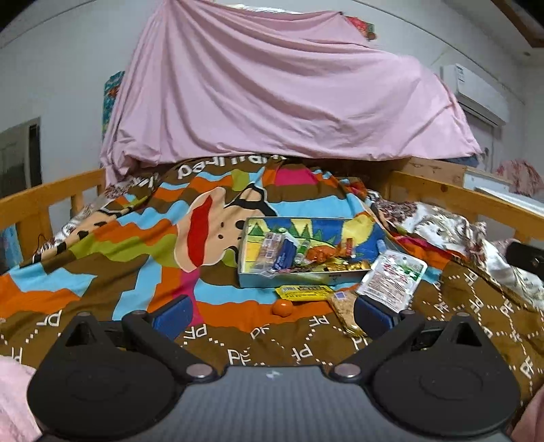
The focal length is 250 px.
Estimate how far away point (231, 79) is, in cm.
87.3
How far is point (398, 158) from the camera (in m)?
0.86
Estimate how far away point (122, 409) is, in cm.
3.8
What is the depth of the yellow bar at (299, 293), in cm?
44.6
